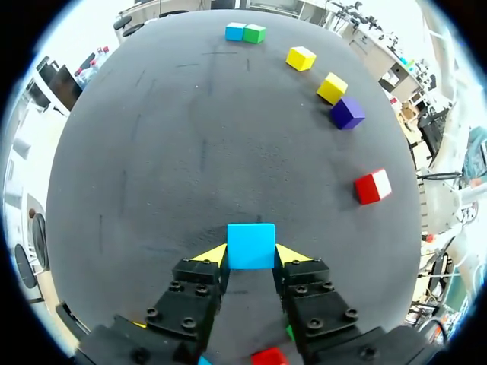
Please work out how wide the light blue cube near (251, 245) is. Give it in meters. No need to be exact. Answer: 0.03 m
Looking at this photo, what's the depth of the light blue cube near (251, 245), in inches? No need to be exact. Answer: 4 in
